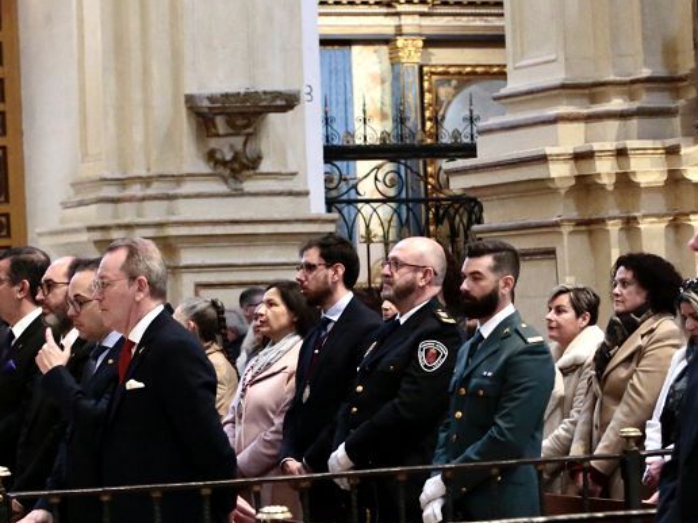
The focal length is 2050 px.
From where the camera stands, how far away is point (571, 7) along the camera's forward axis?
989 centimetres

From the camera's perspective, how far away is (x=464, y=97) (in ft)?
72.2

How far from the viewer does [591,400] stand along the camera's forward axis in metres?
7.48

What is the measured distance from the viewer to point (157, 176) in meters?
12.6

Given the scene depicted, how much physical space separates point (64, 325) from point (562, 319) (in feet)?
6.54

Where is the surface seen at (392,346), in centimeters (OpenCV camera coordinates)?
(15, 29, 707)

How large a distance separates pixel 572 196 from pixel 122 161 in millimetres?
3926

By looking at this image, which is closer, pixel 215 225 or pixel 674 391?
pixel 674 391

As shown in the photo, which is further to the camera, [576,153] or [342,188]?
[342,188]

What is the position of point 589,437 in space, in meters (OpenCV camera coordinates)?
(0.88, 0.65, 7.49)

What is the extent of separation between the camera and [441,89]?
21915 millimetres

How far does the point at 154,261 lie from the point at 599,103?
3.96 metres

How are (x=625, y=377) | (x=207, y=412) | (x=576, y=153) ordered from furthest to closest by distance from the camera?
(x=576, y=153), (x=625, y=377), (x=207, y=412)

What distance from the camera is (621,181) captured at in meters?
9.59

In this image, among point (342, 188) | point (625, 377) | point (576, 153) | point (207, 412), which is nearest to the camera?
point (207, 412)

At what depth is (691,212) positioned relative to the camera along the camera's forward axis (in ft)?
31.1

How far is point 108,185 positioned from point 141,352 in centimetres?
671

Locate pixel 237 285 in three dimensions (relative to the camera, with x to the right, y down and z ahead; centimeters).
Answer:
(-69, 15, 1267)

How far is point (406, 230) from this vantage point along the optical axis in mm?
17727

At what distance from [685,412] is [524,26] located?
19.6ft

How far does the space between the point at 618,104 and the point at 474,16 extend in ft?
40.9

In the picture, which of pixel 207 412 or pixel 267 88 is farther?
pixel 267 88

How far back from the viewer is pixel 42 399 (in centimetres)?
705
